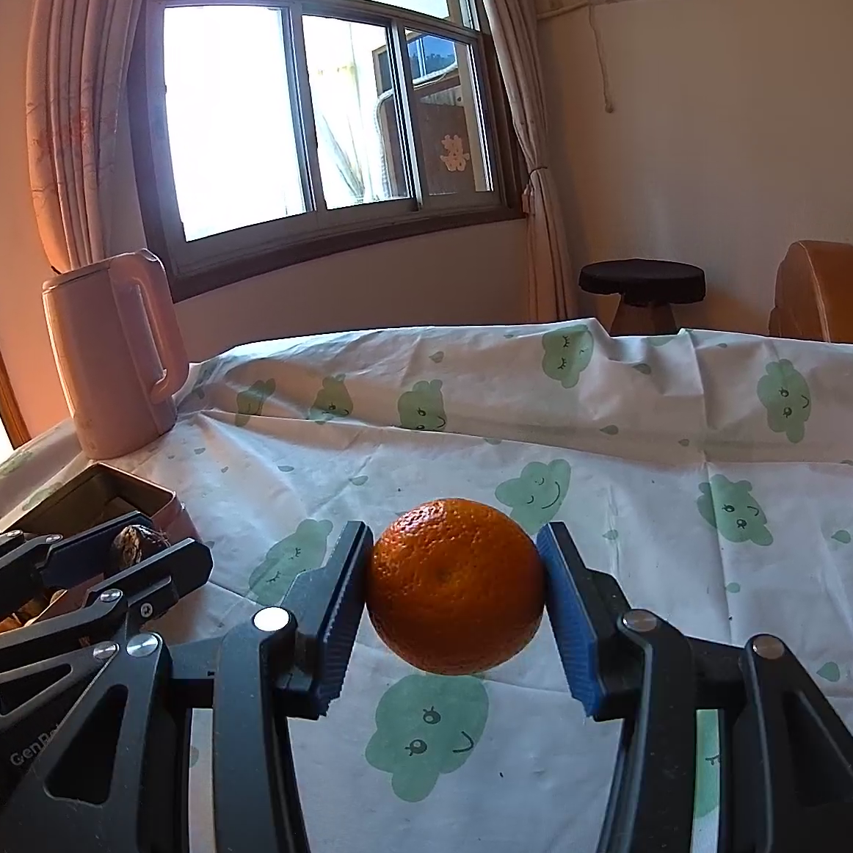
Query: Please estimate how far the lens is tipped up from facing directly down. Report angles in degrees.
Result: 62°
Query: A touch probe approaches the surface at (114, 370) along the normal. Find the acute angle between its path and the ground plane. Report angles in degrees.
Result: 2°
